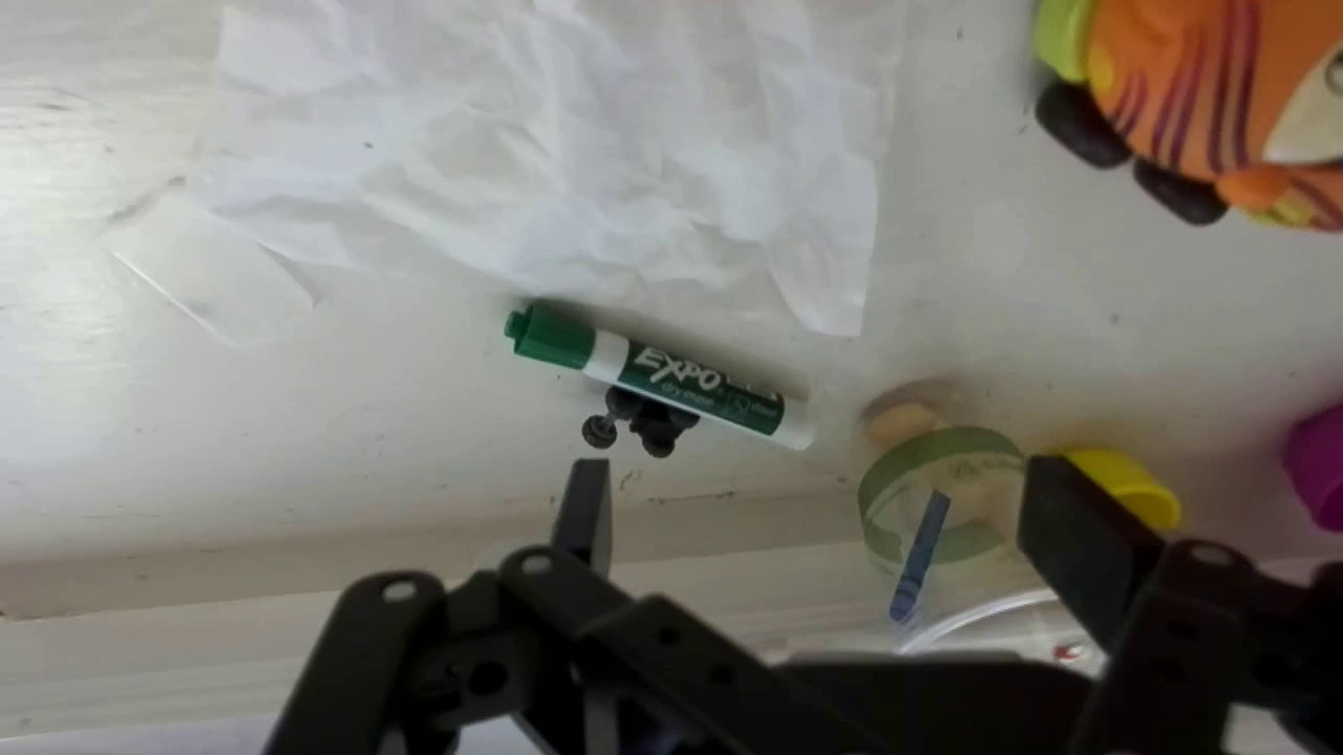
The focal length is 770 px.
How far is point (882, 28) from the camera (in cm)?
20.5
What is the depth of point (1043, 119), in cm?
21.9
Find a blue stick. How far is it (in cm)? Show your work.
Position in the image: (939, 504)
Edges: (897, 622), (941, 493)
Apparent size = sqrt((941 - 897)^2 + (622 - 493)^2) = 136 px
Physical size: about 4.5 cm
Distance = focal length * physical size / apparent size = 770 * 4.5 / 136 = 25.5 cm
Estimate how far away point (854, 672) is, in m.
0.094
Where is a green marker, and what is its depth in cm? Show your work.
Position in the image: (617, 360)
Edges: (507, 322), (815, 428)
Apparent size = sqrt((815 - 507)^2 + (428 - 322)^2) = 326 px
Physical size: about 12.0 cm
Distance = focal length * physical size / apparent size = 770 * 12.0 / 326 = 28.3 cm
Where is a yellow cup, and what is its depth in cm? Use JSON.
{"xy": [1145, 496], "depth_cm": 31.3}
